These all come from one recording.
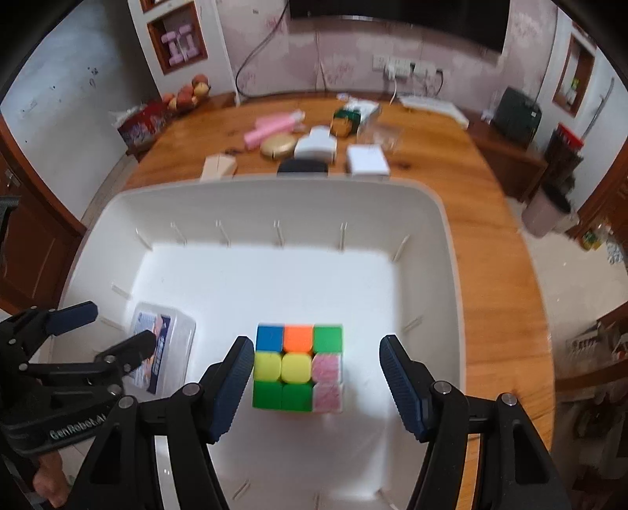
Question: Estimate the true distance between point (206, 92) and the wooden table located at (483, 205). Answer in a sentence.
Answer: That's roughly 121.7 cm.

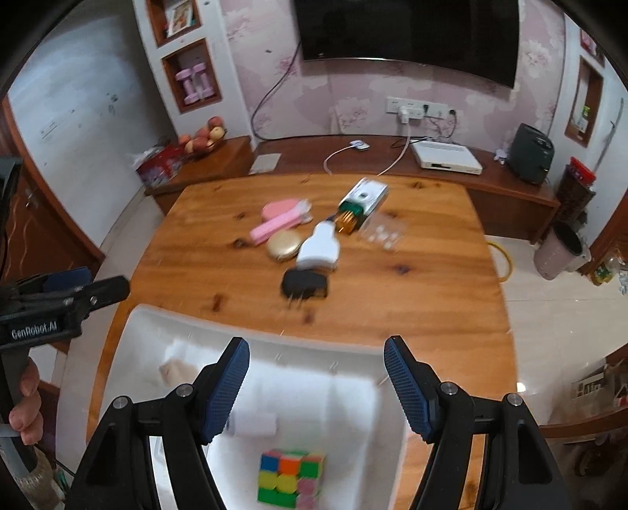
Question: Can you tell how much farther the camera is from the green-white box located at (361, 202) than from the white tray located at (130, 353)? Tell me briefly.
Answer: Around 15.6 cm deeper.

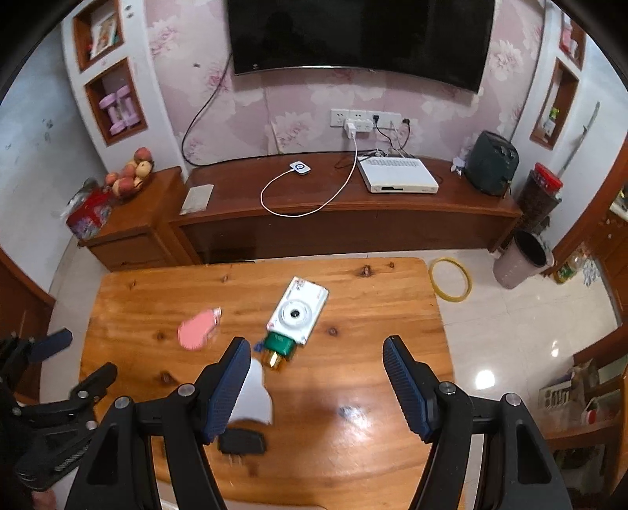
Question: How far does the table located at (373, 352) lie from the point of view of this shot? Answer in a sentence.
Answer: The camera is 31.7 cm from the table located at (373, 352).

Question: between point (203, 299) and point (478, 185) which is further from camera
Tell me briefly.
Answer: Looks like point (478, 185).

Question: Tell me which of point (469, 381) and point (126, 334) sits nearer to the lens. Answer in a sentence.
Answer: The closer one is point (126, 334).

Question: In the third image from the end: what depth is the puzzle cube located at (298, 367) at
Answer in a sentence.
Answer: I'd estimate 13.6 cm.

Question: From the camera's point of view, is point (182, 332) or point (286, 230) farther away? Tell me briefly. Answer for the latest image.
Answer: Probably point (286, 230).

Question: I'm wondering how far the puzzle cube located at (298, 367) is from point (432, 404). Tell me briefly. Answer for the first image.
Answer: About 8.7 cm.

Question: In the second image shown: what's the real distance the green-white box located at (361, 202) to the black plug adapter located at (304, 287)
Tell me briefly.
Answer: About 17.9 cm apart.

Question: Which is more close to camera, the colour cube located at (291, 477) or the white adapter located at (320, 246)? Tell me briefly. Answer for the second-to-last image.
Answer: The colour cube, it seems.

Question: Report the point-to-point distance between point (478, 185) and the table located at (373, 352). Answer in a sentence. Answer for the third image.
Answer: It's about 114.9 cm.

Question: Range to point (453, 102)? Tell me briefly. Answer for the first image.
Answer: Around 96.3 cm.

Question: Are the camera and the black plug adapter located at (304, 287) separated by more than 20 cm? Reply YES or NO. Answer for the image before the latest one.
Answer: YES.

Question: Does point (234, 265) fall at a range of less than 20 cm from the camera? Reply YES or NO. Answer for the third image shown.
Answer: NO.

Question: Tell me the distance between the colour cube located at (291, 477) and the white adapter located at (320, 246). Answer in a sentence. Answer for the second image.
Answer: It comes to 28.4 cm.

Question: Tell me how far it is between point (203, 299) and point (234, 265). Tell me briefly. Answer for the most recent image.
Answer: Roughly 7.5 cm in a straight line.

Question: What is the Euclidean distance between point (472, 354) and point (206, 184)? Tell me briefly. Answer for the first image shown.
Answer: Approximately 28.5 cm.

